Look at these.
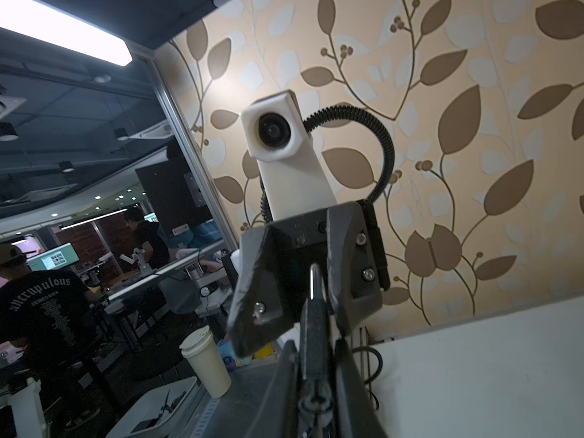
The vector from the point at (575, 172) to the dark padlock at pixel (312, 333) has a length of eighty-three centimetres.
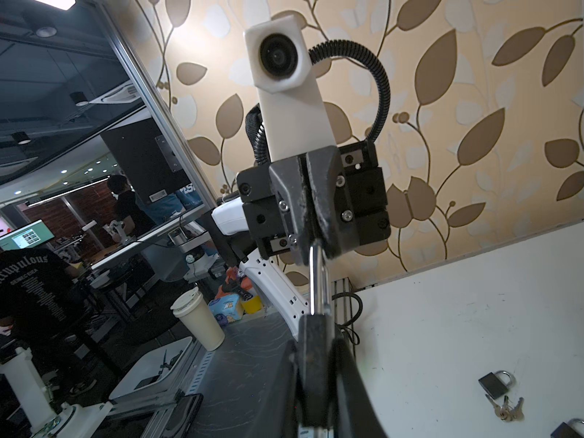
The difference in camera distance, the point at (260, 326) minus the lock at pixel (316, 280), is seventy-three centimetres.
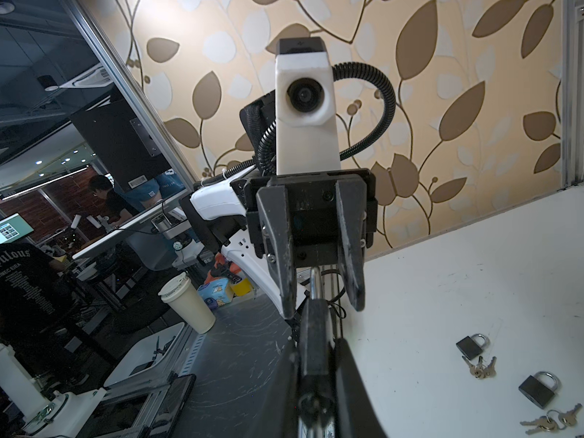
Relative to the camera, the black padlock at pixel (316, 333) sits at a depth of nine centimetres.
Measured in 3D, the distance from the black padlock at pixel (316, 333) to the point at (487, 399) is forty-seven centimetres.
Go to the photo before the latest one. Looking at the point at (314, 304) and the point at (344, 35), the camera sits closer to the point at (314, 304).
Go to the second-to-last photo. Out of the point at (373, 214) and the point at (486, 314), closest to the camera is the point at (373, 214).
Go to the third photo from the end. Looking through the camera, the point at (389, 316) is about seventy-five centimetres away.
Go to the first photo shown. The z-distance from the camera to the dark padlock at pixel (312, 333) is nine centimetres.
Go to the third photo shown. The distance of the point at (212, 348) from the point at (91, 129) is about sixty-eight centimetres.
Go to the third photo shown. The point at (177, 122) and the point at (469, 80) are seventy-eight centimetres apart.
